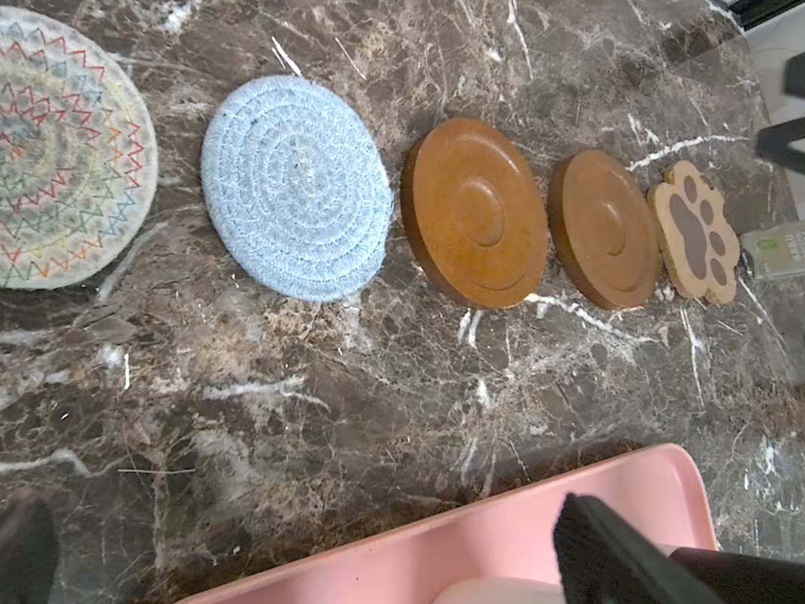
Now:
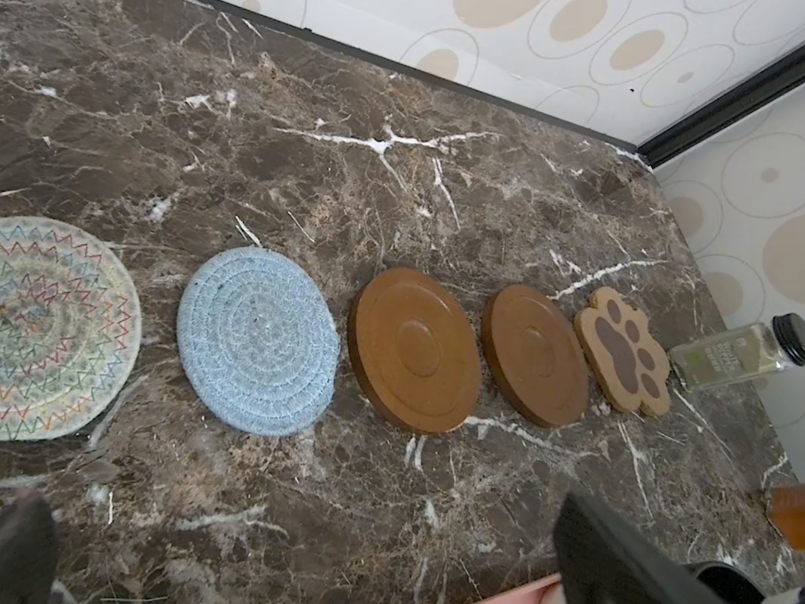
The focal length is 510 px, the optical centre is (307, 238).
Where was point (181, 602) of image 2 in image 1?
[210, 476]
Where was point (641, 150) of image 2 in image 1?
[735, 7]
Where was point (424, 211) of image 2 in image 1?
[493, 54]
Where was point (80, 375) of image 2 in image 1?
[83, 215]
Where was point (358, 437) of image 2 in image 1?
[408, 308]
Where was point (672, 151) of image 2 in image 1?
[772, 11]
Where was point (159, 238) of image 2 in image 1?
[177, 55]
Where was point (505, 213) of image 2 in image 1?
[584, 65]
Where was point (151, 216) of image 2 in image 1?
[167, 25]
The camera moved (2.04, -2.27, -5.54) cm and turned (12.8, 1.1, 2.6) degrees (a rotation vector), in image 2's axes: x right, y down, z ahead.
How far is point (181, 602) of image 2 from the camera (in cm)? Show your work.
Match in image 1: (210, 476)
Lens distortion: small, but non-square pixels can throw off triangulation
Estimated depth ≈ 23.5 cm
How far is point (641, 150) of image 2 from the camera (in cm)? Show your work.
Match in image 1: (735, 7)
Lens distortion: small, but non-square pixels can throw off triangulation
Estimated depth ≈ 76.2 cm
